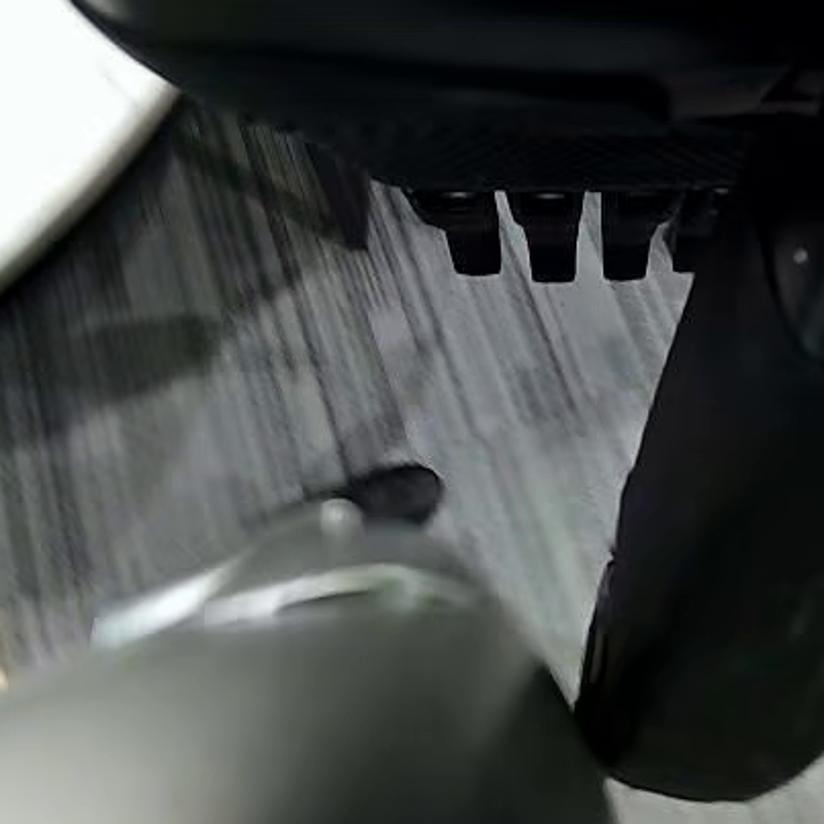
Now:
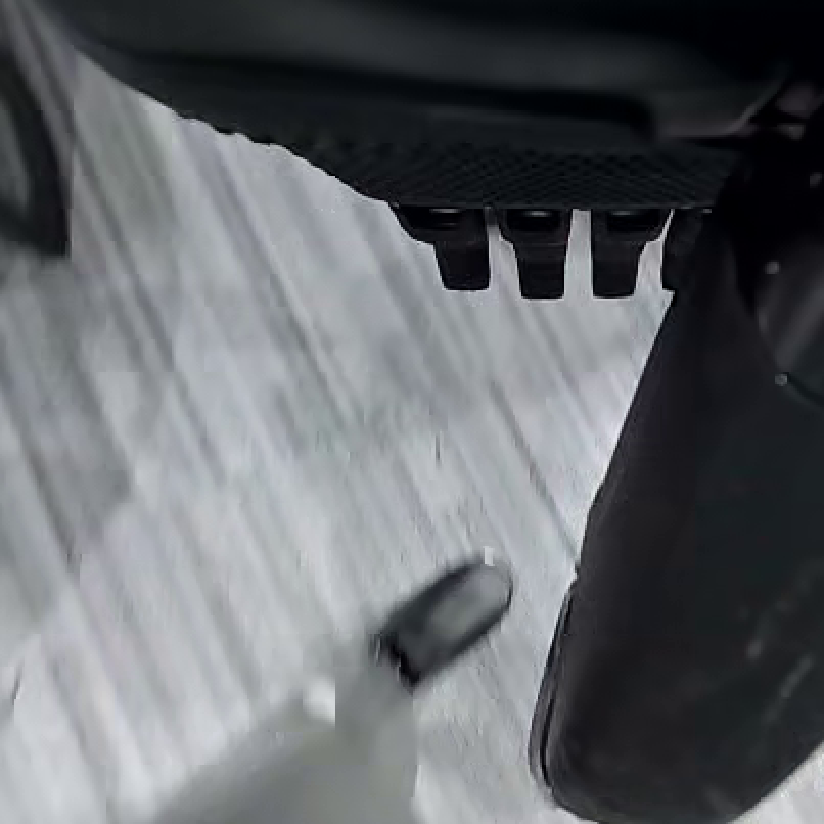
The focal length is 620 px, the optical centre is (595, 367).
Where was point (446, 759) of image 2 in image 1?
hidden
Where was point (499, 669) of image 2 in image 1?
hidden
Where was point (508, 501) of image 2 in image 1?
hidden
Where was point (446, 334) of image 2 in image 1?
hidden
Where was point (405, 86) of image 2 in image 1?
on the gripper
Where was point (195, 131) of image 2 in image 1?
hidden
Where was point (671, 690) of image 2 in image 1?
on the gripper
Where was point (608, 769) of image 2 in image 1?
on the gripper
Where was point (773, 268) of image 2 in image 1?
on the gripper
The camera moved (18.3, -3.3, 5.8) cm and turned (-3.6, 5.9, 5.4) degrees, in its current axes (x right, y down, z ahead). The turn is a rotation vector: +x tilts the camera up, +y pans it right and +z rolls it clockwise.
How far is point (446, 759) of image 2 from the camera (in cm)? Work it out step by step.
Same point in image 1: hidden, so can't triangulate
Estimated depth ≈ 59.0 cm
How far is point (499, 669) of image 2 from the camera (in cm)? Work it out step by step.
Same point in image 1: hidden, so can't triangulate
Estimated depth ≈ 61.6 cm
